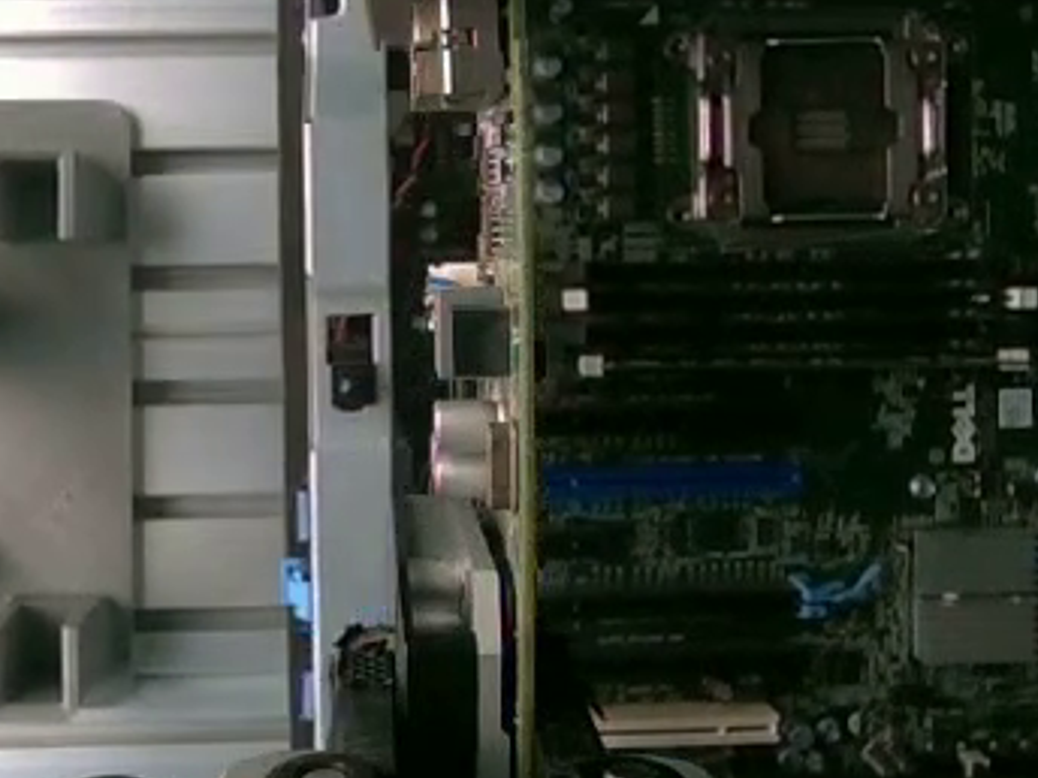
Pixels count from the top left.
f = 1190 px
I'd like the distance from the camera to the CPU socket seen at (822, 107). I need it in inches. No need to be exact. The CPU socket seen at (822, 107) has a depth from the camera of 16in.
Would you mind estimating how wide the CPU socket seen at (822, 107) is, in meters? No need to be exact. The CPU socket seen at (822, 107) is approximately 0.08m in width.
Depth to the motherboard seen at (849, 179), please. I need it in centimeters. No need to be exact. From where the picture was taken, the motherboard seen at (849, 179) is about 39cm away.
